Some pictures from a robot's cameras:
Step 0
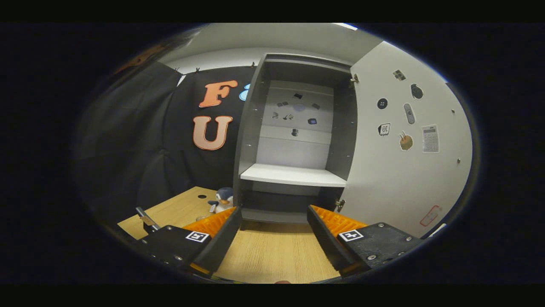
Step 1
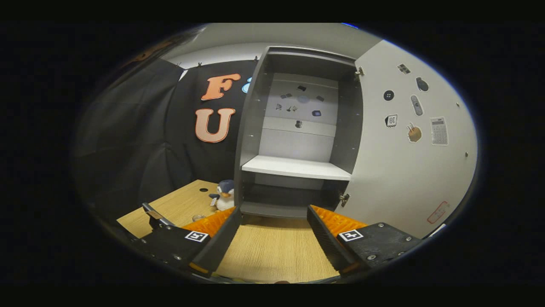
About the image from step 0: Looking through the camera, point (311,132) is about 0.734 m away.
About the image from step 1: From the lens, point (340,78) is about 0.587 m away.
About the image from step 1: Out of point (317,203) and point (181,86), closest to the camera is point (317,203).
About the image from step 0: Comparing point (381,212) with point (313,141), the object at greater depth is point (313,141).
